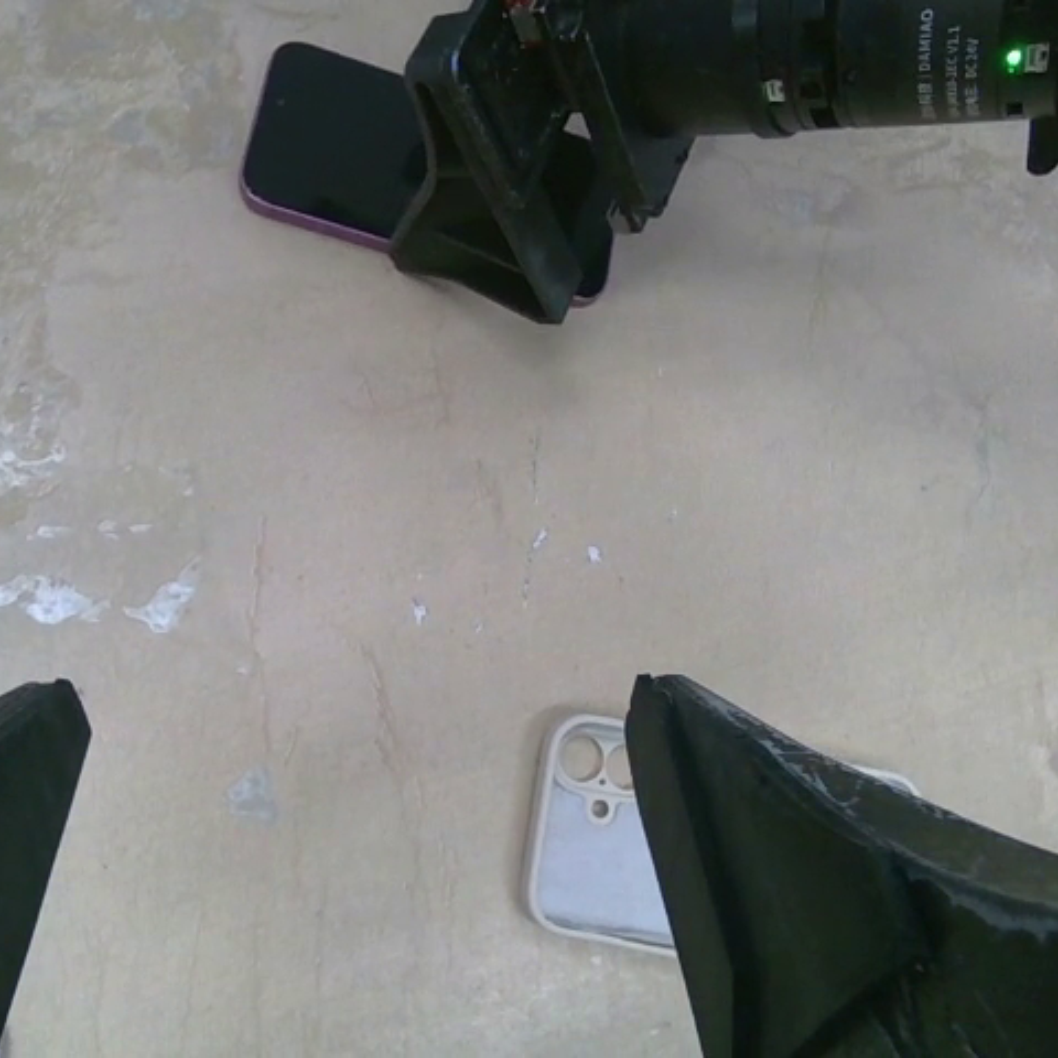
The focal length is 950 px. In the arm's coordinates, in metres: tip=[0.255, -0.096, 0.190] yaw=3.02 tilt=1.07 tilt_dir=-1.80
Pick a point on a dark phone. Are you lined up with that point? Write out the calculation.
Dark phone: pixel (336, 142)
Spot straight below the gripper: (276, 728)
Offset right in the image ≈ 0.013 m
Offset up in the image ≈ 0.217 m
Image right, in the arm's axes = (cos(yaw), sin(yaw)) = (cos(3.02), sin(3.02)) = (-0.993, 0.121)
Image up, in the arm's axes = (-sin(yaw), cos(yaw)) = (-0.121, -0.993)
Move = offset right × image right + offset up × image up = 0.013 × (-0.993, 0.121) + 0.217 × (-0.121, -0.993) = (-0.039, -0.214) m
Target = tip + move = (0.255, -0.096) + (-0.039, -0.214) = (0.216, -0.310) m
Length of the move = √((-0.039)² + (-0.214)²) = 0.218 m
Lined up (within 0.02 m)? 0.218 ≥ 0.02, so no
